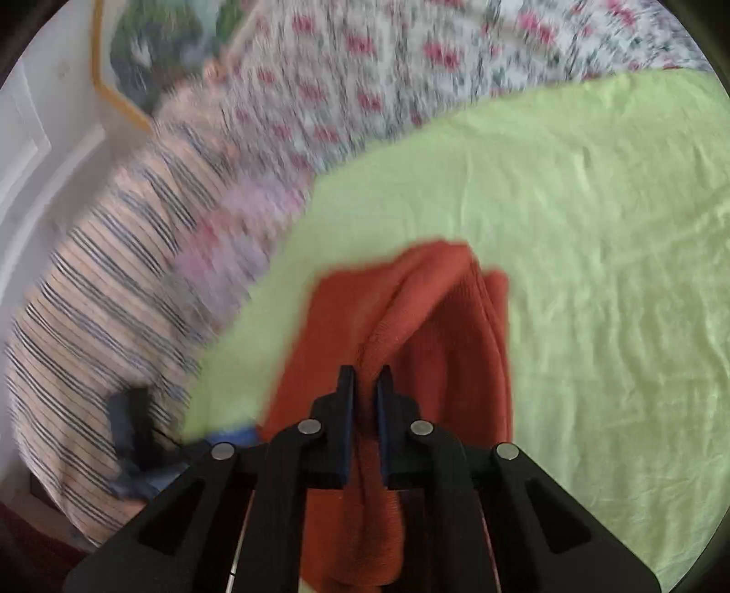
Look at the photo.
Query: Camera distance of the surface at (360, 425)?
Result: ~4.0 inches
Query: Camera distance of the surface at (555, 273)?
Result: ~7.3 inches
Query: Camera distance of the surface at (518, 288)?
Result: ~8.0 inches
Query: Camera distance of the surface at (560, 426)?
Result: ~5.2 inches
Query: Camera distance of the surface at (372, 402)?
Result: ~4.2 inches
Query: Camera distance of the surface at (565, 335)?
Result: ~6.3 inches
